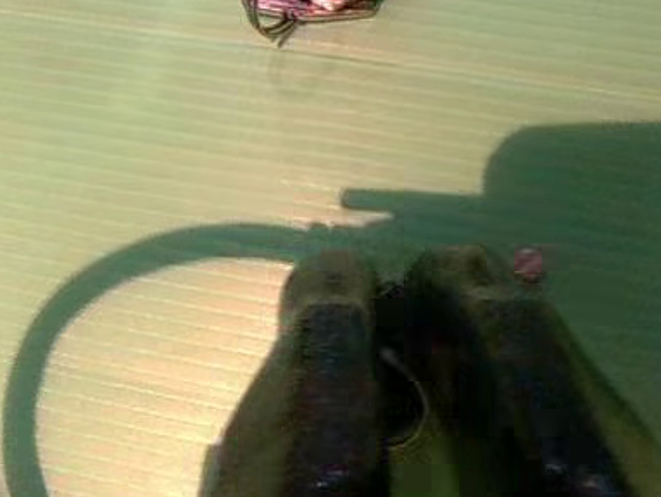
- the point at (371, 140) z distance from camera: 116 mm.
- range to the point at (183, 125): 122 mm.
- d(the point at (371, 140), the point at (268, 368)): 47 mm.
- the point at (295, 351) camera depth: 82 mm.
